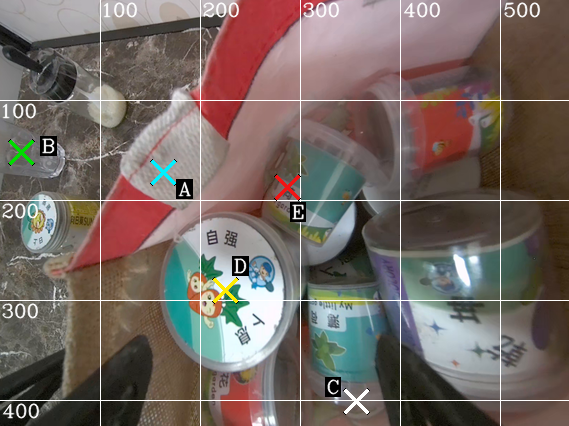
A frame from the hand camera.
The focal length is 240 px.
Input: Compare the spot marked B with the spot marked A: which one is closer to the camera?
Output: spot marked A
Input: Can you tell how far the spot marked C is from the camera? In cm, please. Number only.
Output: 15.9
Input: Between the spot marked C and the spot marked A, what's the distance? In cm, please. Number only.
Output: 17.3
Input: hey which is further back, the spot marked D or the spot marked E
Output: spot marked E
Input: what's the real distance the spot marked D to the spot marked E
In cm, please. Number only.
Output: 7.5
